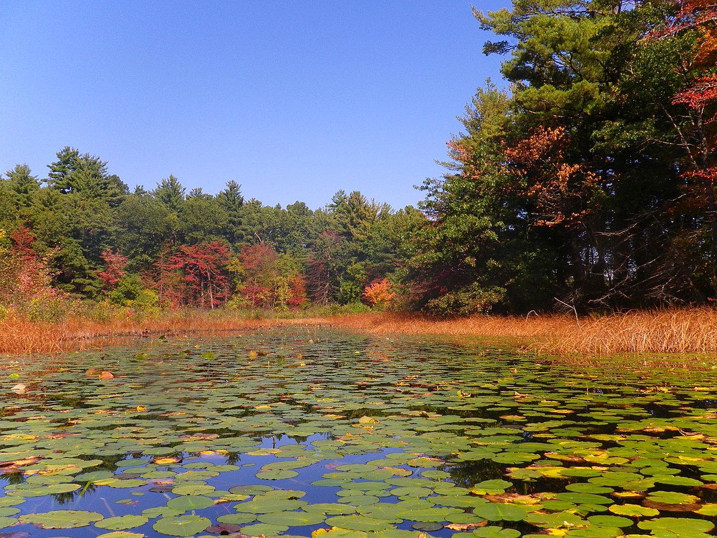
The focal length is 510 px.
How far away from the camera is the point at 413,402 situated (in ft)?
16.5

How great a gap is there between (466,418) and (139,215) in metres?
39.9

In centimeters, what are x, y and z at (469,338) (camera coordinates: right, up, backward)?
(344, -214, -1580)

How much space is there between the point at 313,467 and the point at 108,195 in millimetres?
49527

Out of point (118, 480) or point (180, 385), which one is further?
point (180, 385)

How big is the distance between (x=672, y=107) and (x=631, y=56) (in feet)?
7.74

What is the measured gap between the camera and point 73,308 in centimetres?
1767

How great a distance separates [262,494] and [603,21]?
1796cm

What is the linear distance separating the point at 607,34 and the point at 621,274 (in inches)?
277

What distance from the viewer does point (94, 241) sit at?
36.4 meters

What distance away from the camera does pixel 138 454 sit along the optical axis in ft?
10.7

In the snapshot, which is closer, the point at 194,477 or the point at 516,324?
the point at 194,477

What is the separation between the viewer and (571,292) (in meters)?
16.9

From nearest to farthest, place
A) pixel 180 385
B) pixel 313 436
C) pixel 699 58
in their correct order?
pixel 313 436 < pixel 180 385 < pixel 699 58

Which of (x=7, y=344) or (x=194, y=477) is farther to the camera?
(x=7, y=344)

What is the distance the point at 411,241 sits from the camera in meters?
22.6

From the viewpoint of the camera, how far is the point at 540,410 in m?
4.48

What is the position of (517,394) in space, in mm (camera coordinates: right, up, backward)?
(1636, -1297, -5250)

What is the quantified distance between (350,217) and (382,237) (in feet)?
26.8

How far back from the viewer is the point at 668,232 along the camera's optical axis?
1459 cm

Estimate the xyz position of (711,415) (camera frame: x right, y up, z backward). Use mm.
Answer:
(2815, -1169, -4055)

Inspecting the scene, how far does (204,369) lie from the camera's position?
26.5 ft

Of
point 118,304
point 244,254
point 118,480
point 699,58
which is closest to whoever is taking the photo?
point 118,480
